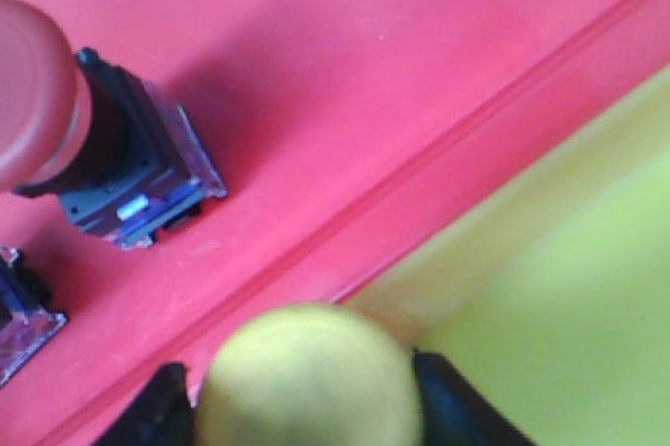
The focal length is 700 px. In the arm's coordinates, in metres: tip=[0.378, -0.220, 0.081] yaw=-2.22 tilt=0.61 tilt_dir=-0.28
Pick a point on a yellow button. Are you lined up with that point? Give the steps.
Yellow button: at (307, 425)
Where the gripper would land if it went straight down: (313, 415)
Offset right in the image ≈ 0.004 m
Offset up in the image ≈ 0.000 m
Image right, in the arm's axes = (cos(yaw), sin(yaw)) = (cos(-2.22), sin(-2.22)) = (-0.605, -0.797)
Image up, in the arm's axes = (-sin(yaw), cos(yaw)) = (0.797, -0.605)
Move = offset right · image right + offset up · image up = 0.004 · (-0.605, -0.797) + 0.000 · (0.797, -0.605) = (-0.002, -0.003) m
New position = tip + move = (0.378, -0.220) + (-0.002, -0.003) = (0.376, -0.223) m
Length of the move = √((-0.002)² + (-0.003)²) = 0.004 m
Lined up (within 0.02 m)? 0.004 < 0.02, so yes
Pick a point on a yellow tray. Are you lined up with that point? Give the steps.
Yellow tray: at (615, 295)
Where the gripper would land if it went straight down: (313, 415)
Offset right in the image ≈ 0.059 m
Offset up in the image ≈ 0.023 m
Image right, in the arm's axes = (cos(yaw), sin(yaw)) = (cos(-2.22), sin(-2.22)) = (-0.605, -0.797)
Image up, in the arm's axes = (-sin(yaw), cos(yaw)) = (0.797, -0.605)
Move = offset right · image right + offset up · image up = 0.059 · (-0.605, -0.797) + 0.023 · (0.797, -0.605) = (-0.017, -0.061) m
New position = tip + move = (0.378, -0.220) + (-0.017, -0.061) = (0.361, -0.281) m
Length of the move = √((-0.017)² + (-0.061)²) = 0.063 m
Lined up (within 0.02 m)? 0.063 ≥ 0.02, so no
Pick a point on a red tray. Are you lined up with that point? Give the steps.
Red tray: at (271, 40)
Where the gripper would land if it went straight down: (313, 415)
Offset right in the image ≈ -0.024 m
Offset up in the image ≈ 0.100 m
Image right, in the arm's axes = (cos(yaw), sin(yaw)) = (cos(-2.22), sin(-2.22)) = (-0.605, -0.797)
Image up, in the arm's axes = (-sin(yaw), cos(yaw)) = (0.797, -0.605)
Move = offset right · image right + offset up · image up = -0.024 · (-0.605, -0.797) + 0.100 · (0.797, -0.605) = (0.094, -0.041) m
New position = tip + move = (0.378, -0.220) + (0.094, -0.041) = (0.472, -0.261) m
Length of the move = √(0.094² + (-0.041)²) = 0.103 m
Lined up (within 0.02 m)? 0.103 ≥ 0.02, so no
